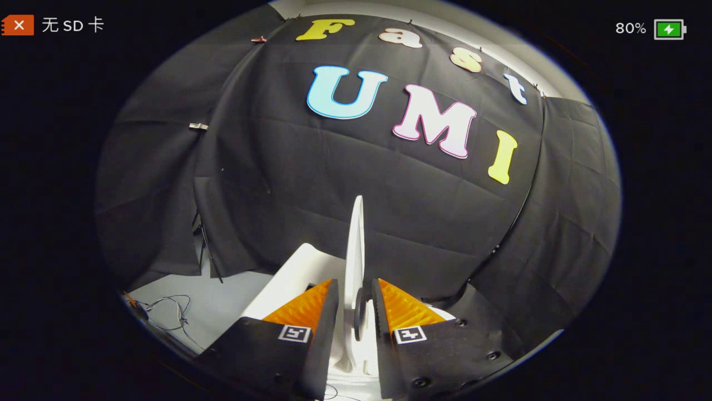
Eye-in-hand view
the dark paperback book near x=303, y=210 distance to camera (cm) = Not in the image.
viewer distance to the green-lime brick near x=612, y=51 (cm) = Not in frame.
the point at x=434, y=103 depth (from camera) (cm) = 67.0
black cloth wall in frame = Yes.
